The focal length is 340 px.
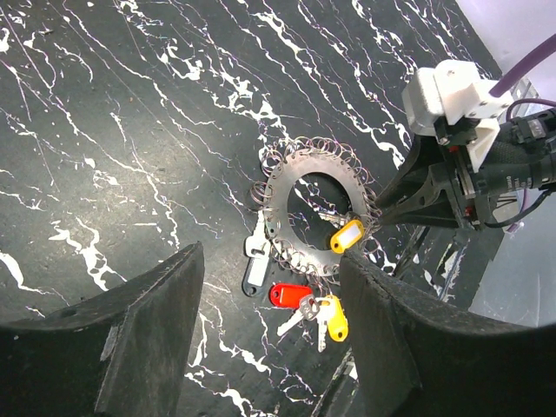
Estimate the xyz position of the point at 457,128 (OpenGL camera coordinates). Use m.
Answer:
(0.119, 0.053, -0.215)

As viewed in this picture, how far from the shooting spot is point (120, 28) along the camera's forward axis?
308 mm

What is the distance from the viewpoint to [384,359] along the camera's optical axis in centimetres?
8.5

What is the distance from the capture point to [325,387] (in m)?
0.338

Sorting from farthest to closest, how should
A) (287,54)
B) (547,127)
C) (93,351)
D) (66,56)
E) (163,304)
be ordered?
1. (287,54)
2. (66,56)
3. (547,127)
4. (163,304)
5. (93,351)

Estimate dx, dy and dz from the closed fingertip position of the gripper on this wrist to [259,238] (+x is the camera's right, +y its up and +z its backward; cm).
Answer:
(-1.0, -0.8, -18.3)

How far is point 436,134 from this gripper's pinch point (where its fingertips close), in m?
0.150

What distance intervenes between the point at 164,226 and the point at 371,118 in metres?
0.300

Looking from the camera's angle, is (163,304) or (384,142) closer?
(163,304)

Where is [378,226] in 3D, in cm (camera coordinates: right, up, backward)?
(12.8, -1.8, -40.7)

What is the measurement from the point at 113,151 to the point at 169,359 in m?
0.229

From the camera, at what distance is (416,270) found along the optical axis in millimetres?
433

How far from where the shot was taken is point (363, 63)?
45.8 cm

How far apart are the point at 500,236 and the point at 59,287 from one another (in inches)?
23.28

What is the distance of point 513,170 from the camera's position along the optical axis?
26.1 cm

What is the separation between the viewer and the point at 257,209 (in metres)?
0.340

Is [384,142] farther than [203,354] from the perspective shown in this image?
Yes

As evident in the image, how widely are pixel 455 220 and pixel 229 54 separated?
11.14 inches

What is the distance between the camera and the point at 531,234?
1.898ft

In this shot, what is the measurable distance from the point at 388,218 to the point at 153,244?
0.230 metres

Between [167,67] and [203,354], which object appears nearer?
[203,354]

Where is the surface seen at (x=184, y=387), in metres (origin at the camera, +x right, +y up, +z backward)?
(-0.071, -0.144, -0.277)

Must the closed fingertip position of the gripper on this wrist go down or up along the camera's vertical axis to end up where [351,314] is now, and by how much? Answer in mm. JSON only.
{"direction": "down", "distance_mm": 18}

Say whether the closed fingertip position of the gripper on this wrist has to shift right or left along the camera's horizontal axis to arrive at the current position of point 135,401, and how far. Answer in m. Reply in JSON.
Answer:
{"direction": "left", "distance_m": 0.030}

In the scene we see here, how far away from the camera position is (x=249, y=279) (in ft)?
1.047

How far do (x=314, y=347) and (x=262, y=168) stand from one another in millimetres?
189

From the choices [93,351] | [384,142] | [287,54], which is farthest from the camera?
[384,142]
